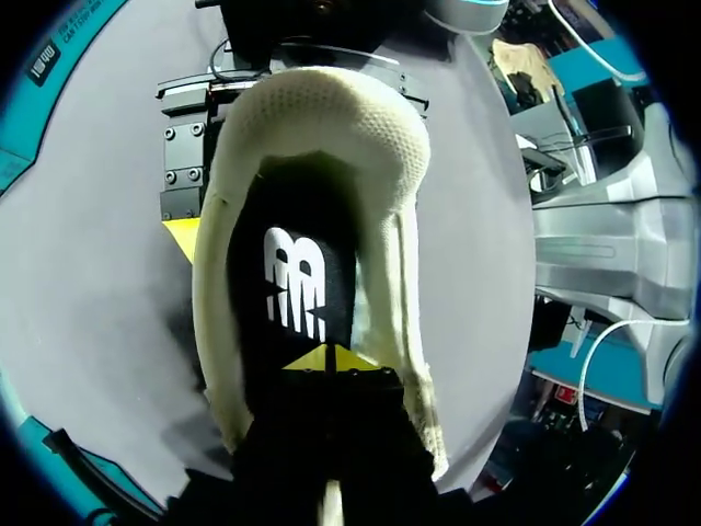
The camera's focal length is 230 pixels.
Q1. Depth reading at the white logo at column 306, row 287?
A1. About 0.109 meters.

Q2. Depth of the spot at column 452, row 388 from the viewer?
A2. About 0.206 meters.

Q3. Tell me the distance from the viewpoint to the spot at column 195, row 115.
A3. About 0.074 meters.

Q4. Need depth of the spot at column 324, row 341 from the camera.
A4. About 0.114 meters.

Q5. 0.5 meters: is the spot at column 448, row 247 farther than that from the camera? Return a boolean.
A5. False

